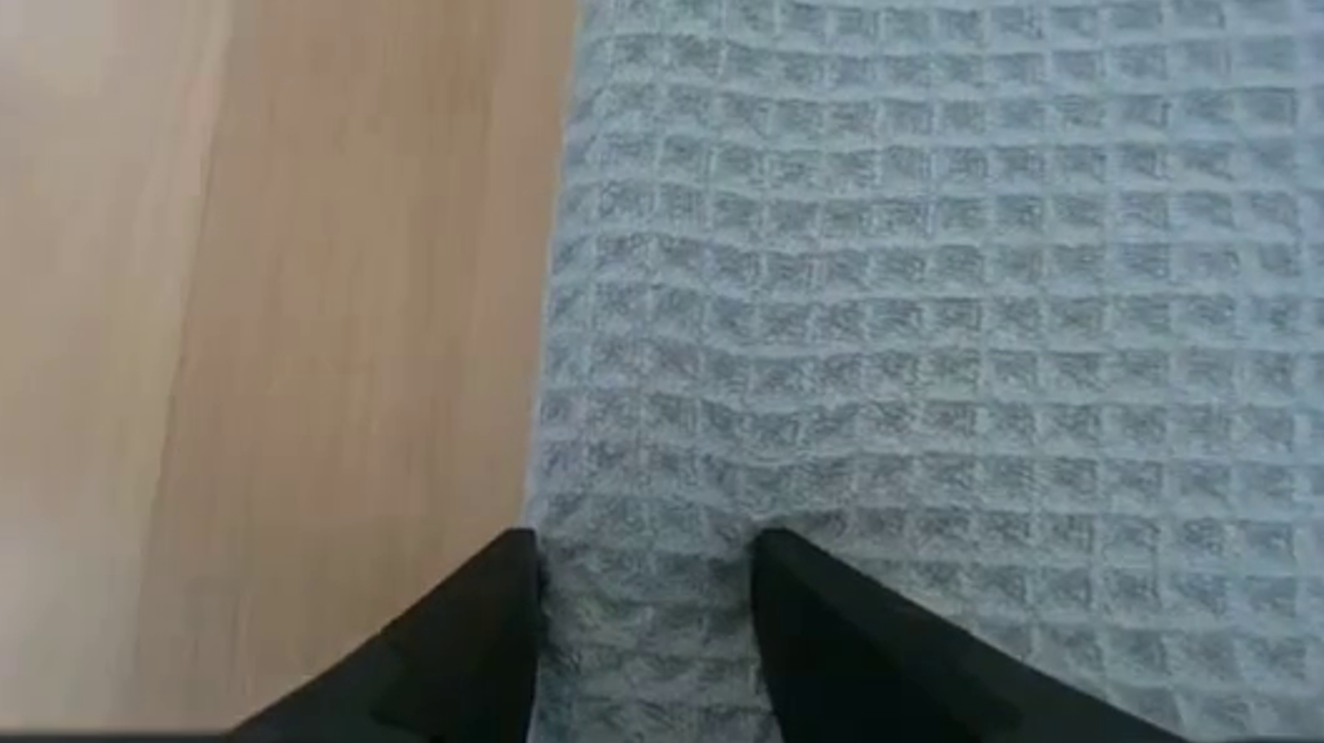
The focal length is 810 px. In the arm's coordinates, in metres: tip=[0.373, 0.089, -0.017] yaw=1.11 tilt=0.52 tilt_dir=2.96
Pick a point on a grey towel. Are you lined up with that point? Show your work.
Grey towel: at (967, 308)
Where the gripper would land: (655, 580)
Offset right in the image ~ 0.043 m
Offset up in the image ~ 0.036 m
Image right, in the arm's axes = (cos(yaw), sin(yaw)) = (cos(1.11), sin(1.11)) = (0.445, 0.896)
Image up, in the arm's axes = (-sin(yaw), cos(yaw)) = (-0.896, 0.445)
Move = offset right * image right + offset up * image up = 0.043 * (0.445, 0.896) + 0.036 * (-0.896, 0.445) = (-0.013, 0.055) m
New position = tip + move = (0.373, 0.089) + (-0.013, 0.055) = (0.360, 0.144) m
Length of the move = sqrt((-0.013)**2 + 0.055**2) = 0.057 m
Lined up (within 0.02 m)? 0.057 >= 0.02, so no
